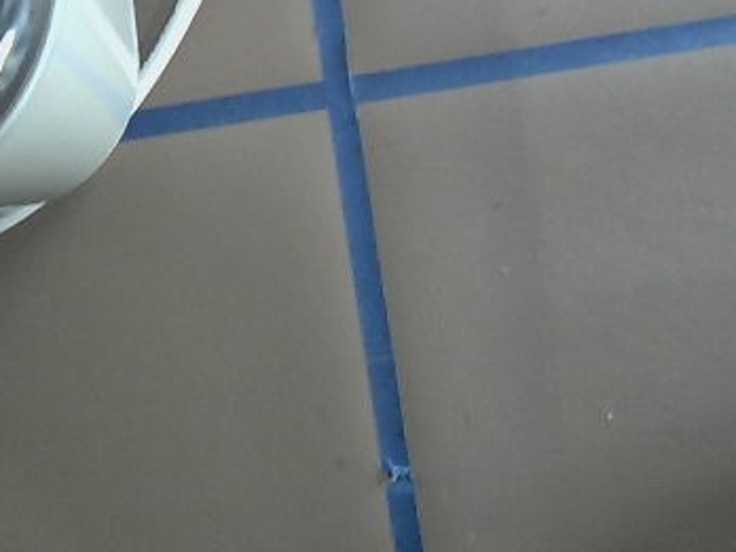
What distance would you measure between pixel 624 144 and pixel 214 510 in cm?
19.2

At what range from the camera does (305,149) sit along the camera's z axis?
0.34 m

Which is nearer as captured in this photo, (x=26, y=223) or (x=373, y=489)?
(x=26, y=223)

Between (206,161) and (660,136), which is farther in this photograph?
(660,136)

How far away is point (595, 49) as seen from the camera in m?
0.35

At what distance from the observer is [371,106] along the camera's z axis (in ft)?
1.11

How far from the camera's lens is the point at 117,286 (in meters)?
0.33

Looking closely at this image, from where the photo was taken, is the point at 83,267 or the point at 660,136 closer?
the point at 83,267

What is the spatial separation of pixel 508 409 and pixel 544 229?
0.211 feet

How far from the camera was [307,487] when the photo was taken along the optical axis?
1.141 ft

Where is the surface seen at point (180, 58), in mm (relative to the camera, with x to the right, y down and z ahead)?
(-64, -74, 328)

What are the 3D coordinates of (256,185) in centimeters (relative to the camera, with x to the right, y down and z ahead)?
(-3.8, -3.1, 33.6)

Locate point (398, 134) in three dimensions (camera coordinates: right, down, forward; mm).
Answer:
(10, -49, 342)

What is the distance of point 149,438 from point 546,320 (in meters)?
0.14

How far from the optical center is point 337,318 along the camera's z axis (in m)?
0.34

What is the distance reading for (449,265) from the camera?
13.71 inches

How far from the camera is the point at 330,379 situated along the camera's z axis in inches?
13.61

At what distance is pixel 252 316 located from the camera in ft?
1.11

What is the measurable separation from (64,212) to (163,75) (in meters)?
0.06

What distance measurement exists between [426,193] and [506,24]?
6.4 cm

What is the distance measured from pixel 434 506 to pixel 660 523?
8.1 centimetres
